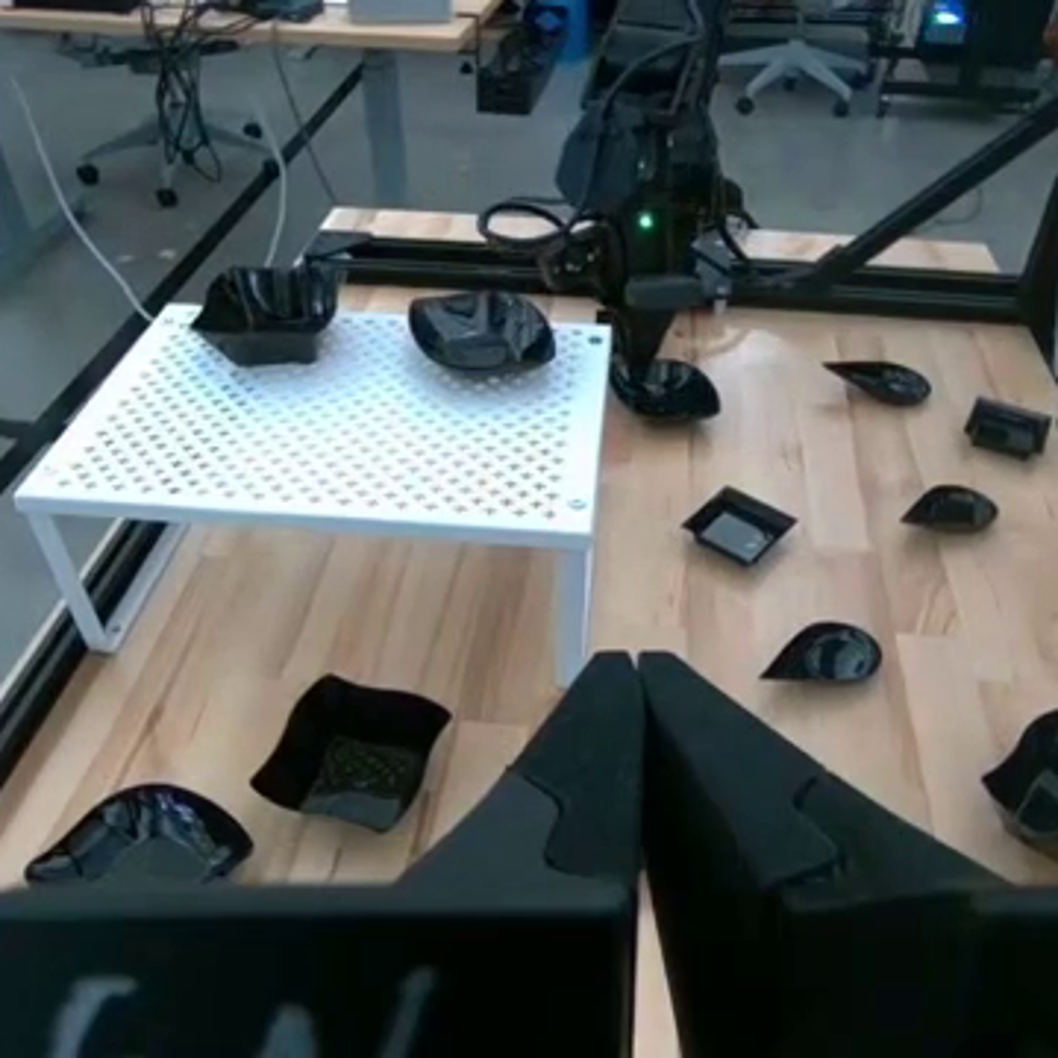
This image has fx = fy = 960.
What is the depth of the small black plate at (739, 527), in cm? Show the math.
Physical span ≈ 5.6 cm
Opposite edges: (702, 508), (770, 542)
Span in the image = √((770 - 702)² + (542 - 508)²) = 76 px
Depth = focal length · physical span / span in the image = 960 · 5.6 / 76 = 70.7 cm
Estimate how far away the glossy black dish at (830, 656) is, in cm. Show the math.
Physical span ≈ 6.5 cm
Opposite edges: (784, 651), (881, 655)
Span in the image = √((881 - 784)² + (655 - 651)²) = 97 px
Depth = focal length · physical span / span in the image = 960 · 6.5 / 97 = 64.3 cm
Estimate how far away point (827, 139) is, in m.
3.53
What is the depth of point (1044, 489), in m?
0.76
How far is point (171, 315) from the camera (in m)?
0.67
